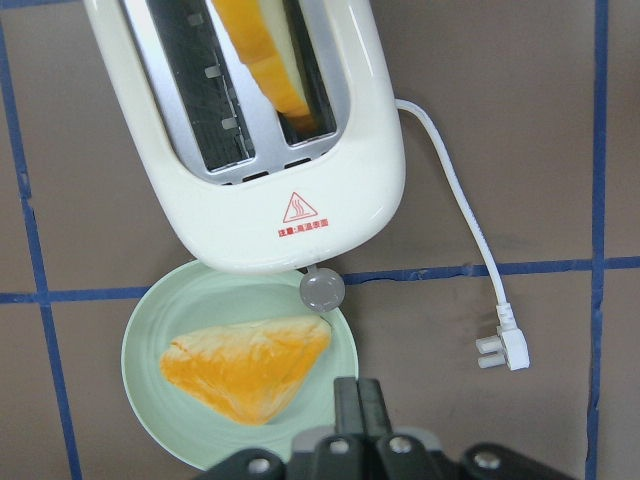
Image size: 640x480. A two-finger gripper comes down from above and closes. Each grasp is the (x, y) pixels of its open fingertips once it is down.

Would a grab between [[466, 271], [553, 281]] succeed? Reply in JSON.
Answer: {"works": false, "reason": "slips"}

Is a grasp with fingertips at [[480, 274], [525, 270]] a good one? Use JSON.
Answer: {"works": false, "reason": "slips"}

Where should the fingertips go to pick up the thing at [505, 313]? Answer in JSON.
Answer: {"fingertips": [[482, 316], [527, 312]]}

